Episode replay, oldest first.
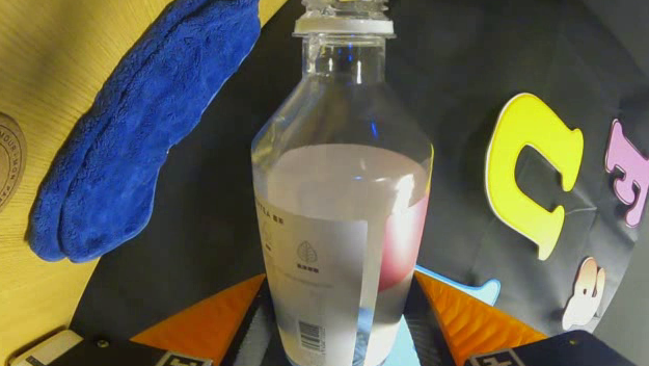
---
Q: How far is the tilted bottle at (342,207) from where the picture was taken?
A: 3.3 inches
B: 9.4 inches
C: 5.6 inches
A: A
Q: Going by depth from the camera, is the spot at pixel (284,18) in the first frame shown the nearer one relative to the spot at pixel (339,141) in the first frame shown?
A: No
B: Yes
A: A
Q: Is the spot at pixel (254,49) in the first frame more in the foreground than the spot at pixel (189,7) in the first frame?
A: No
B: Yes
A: A
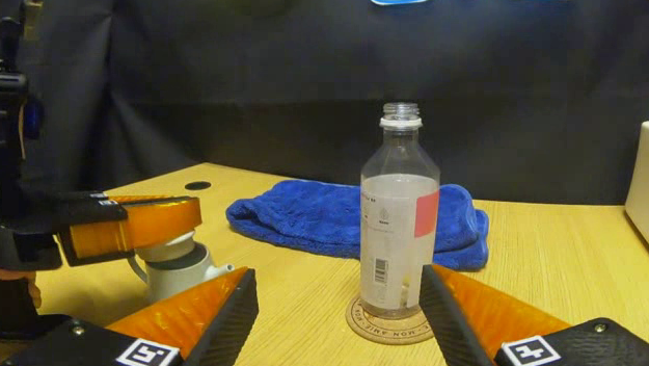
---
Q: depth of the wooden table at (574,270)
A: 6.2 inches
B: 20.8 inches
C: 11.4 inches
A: C
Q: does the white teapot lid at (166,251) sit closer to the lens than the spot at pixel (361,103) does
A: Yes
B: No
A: A
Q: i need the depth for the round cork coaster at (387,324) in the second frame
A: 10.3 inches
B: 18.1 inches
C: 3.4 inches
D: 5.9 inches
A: A
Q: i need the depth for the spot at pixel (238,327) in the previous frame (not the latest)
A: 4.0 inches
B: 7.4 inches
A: A
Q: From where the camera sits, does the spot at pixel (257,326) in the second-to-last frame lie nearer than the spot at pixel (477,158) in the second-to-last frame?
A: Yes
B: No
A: A
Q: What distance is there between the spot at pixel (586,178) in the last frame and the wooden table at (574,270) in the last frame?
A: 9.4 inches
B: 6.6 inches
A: A
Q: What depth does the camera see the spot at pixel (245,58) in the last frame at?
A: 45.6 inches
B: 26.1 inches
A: B
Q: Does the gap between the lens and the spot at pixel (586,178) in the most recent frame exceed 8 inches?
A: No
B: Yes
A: B
